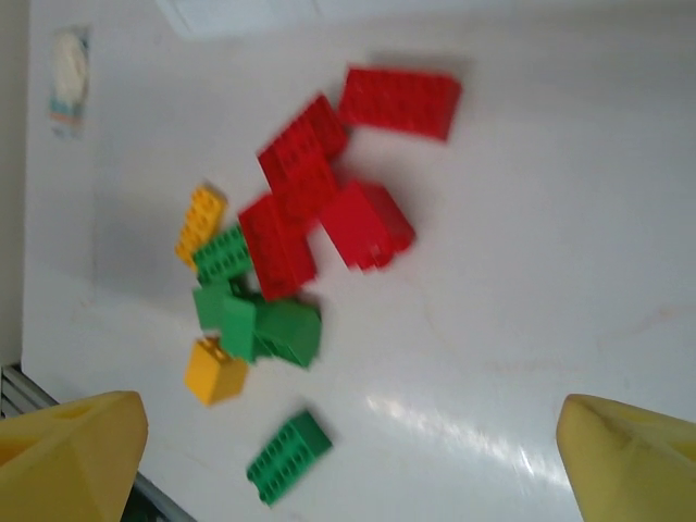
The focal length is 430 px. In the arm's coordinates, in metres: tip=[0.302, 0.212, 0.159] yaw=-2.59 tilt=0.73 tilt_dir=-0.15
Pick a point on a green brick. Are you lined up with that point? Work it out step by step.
Green brick: at (298, 445)
Going straight down, the gripper lands at: (514, 324)
Error right in the image ≈ -0.129 m
Error up in the image ≈ -0.089 m
Image right, in the arm's axes = (cos(yaw), sin(yaw)) = (cos(-2.59), sin(-2.59)) = (-0.852, -0.524)
Image up, in the arm's axes = (-sin(yaw), cos(yaw)) = (0.524, -0.852)
Move = error right × image right + error up × image up = -0.129 × (-0.852, -0.524) + (-0.089) × (0.524, -0.852) = (0.063, 0.143) m
Goal = tip + move = (0.302, 0.212) + (0.063, 0.143) = (0.365, 0.355) m
Distance to move = √(0.063² + 0.143²) = 0.156 m
Lined up (within 0.02 m)? 0.156 ≥ 0.02, so no
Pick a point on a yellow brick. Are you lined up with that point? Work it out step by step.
Yellow brick: at (215, 375)
Going straight down, the gripper lands at: (514, 324)
Error right in the image ≈ -0.193 m
Error up in the image ≈ -0.050 m
Image right, in the arm's axes = (cos(yaw), sin(yaw)) = (cos(-2.59), sin(-2.59)) = (-0.852, -0.524)
Image up, in the arm's axes = (-sin(yaw), cos(yaw)) = (0.524, -0.852)
Move = error right × image right + error up × image up = -0.193 × (-0.852, -0.524) + (-0.050) × (0.524, -0.852) = (0.138, 0.144) m
Goal = tip + move = (0.302, 0.212) + (0.138, 0.144) = (0.440, 0.356) m
Distance to move = √(0.138² + 0.144²) = 0.199 m
Lined up (within 0.02 m)? 0.199 ≥ 0.02, so no
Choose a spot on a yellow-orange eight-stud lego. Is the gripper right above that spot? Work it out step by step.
Yellow-orange eight-stud lego: at (207, 209)
Going straight down, the gripper lands at: (514, 324)
Error right in the image ≈ -0.225 m
Error up in the image ≈ 0.069 m
Image right, in the arm's axes = (cos(yaw), sin(yaw)) = (cos(-2.59), sin(-2.59)) = (-0.852, -0.524)
Image up, in the arm's axes = (-sin(yaw), cos(yaw)) = (0.524, -0.852)
Move = error right × image right + error up × image up = -0.225 × (-0.852, -0.524) + 0.069 × (0.524, -0.852) = (0.228, 0.059) m
Goal = tip + move = (0.302, 0.212) + (0.228, 0.059) = (0.530, 0.271) m
Distance to move = √(0.228² + 0.059²) = 0.236 m
Lined up (within 0.02 m)? 0.236 ≥ 0.02, so no
